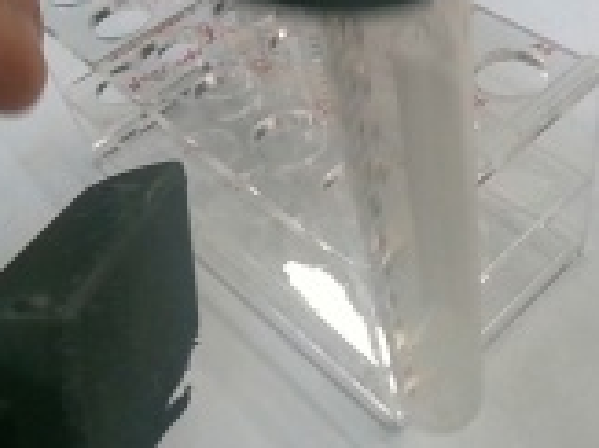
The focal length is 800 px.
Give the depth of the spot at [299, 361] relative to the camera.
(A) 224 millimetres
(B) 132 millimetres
A
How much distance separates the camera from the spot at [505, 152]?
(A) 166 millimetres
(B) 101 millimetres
A
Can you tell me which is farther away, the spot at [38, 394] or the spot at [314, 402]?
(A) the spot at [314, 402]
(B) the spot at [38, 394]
A
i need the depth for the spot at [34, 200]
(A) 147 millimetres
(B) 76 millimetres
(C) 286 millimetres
C
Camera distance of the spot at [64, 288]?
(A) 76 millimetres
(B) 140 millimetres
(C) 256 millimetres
A
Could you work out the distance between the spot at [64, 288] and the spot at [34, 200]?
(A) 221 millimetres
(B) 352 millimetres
A
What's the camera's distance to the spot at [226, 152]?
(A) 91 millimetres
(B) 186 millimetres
B
